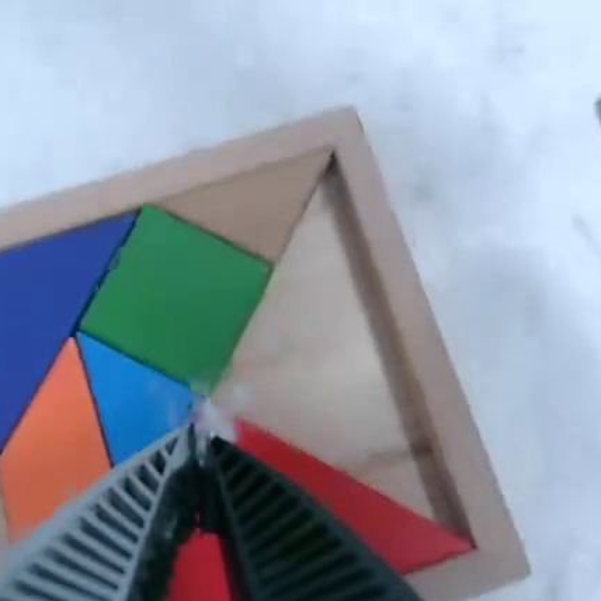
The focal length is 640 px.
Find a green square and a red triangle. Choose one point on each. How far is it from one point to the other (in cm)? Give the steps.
Green square: at (179, 298), depth ≈ 13.7 cm
Red triangle: at (403, 537), depth ≈ 13.3 cm
Gap in the image plane ≈ 6.9 cm
Depth gap = 13.7 − 13.3 = 0.4 cm
Straight-line distance = √(gap in the image plane² + depth gap²) = √(6.9² + 0.4²) = 6.9 cm
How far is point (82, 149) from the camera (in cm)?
15.5
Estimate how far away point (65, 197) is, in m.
0.144
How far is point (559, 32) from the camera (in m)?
0.160
